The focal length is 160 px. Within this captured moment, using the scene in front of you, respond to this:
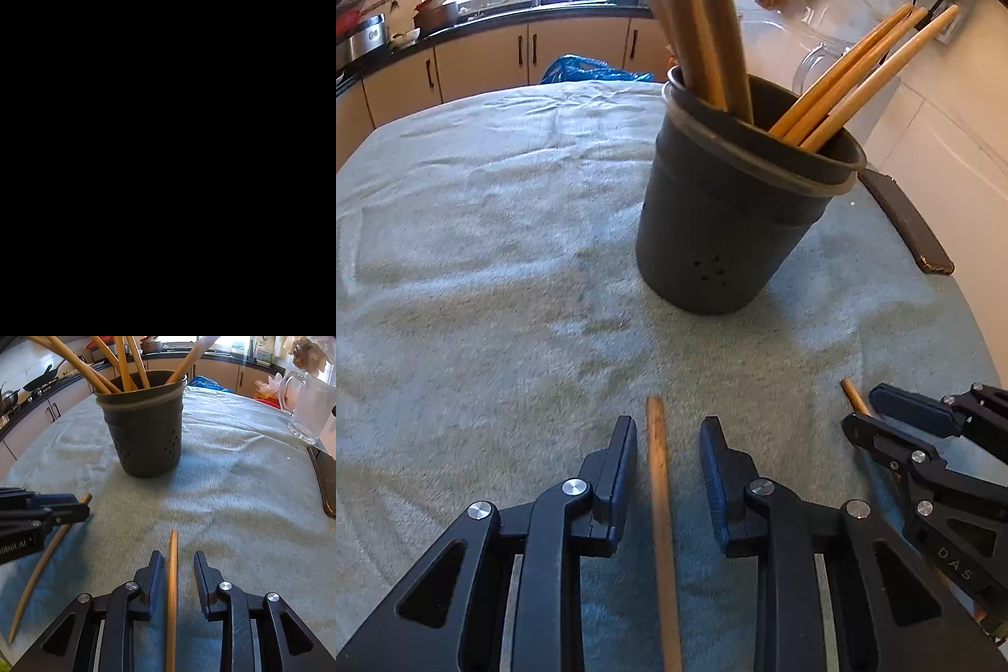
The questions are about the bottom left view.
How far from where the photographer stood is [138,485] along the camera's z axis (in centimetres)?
17.0

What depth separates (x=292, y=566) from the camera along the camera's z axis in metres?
0.109

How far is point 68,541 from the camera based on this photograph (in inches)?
5.47

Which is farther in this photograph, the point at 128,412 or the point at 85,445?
the point at 85,445

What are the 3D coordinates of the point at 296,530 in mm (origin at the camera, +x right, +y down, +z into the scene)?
(138, 26, 128)

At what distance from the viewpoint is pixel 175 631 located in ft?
0.299

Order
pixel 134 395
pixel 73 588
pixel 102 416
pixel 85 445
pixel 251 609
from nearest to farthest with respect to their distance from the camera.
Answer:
pixel 251 609 → pixel 134 395 → pixel 73 588 → pixel 85 445 → pixel 102 416

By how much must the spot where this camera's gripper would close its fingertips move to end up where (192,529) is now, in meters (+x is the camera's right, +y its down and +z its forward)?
(0.014, -0.022, 0.012)

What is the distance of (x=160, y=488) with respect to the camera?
0.540ft

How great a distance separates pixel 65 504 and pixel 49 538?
6.3 cm

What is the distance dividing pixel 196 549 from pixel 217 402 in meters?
0.323

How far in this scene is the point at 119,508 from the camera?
0.155m

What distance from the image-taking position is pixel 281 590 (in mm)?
99

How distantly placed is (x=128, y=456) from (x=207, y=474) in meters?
0.088

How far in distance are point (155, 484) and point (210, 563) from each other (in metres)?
0.098

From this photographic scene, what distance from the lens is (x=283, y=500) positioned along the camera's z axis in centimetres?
14.8

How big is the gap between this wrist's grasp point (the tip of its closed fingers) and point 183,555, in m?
0.005

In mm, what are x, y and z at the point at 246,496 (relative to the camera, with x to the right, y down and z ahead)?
(83, -9, 154)

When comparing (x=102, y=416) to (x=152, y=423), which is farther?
(x=102, y=416)

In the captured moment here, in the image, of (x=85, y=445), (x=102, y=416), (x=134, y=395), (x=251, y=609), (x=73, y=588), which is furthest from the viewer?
(x=102, y=416)

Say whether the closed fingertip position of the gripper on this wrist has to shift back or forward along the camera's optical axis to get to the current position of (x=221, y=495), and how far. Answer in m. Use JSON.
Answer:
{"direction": "forward", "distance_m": 0.030}

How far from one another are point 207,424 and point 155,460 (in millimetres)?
139

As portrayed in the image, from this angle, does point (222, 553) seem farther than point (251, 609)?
Yes

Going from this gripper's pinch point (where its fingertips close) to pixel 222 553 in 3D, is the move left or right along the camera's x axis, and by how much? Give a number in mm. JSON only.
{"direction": "right", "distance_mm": 38}

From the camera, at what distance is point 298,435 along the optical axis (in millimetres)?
227

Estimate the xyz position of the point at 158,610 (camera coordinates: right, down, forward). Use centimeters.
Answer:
(-0.9, 8.2, 10.3)

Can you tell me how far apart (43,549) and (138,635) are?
0.136 m
